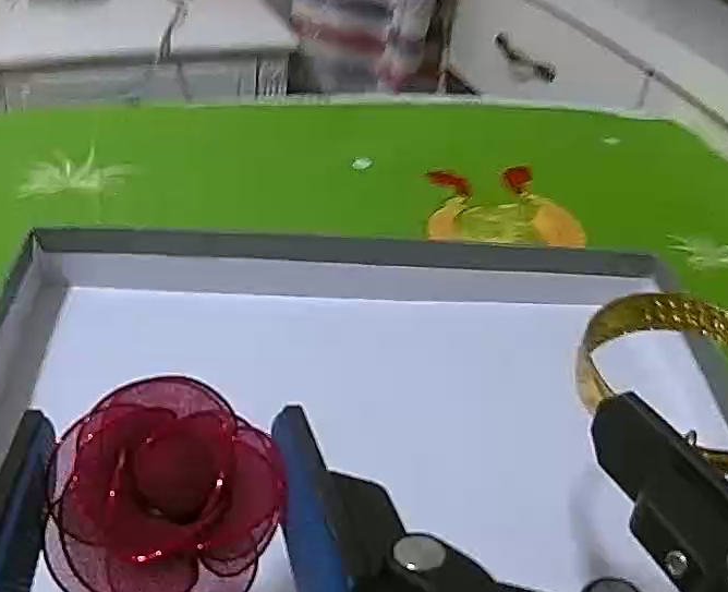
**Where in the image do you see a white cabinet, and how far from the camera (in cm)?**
column 713, row 60, 53.4 cm

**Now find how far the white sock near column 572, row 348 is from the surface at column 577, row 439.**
No white sock in view.

